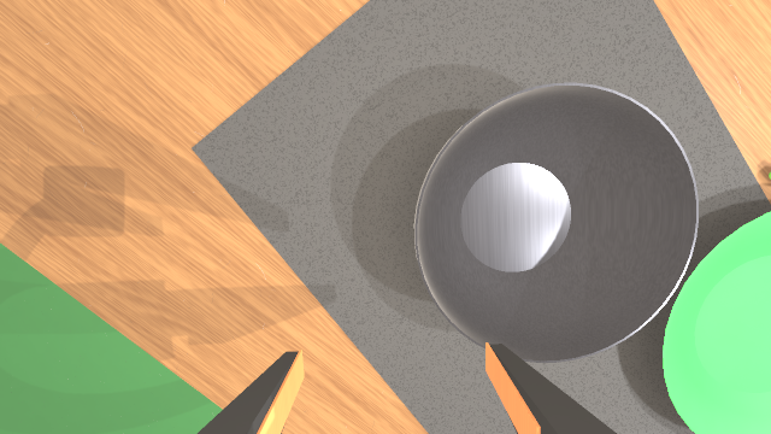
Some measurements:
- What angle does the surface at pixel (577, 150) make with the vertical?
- about 52 deg
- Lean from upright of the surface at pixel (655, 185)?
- about 21 deg
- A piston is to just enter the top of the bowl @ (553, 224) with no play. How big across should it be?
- about 6.4 inches
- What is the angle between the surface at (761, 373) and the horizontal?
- about 0 deg
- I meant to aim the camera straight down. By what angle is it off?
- about 8 deg
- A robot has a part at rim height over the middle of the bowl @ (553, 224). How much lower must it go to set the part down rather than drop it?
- about 2.1 inches
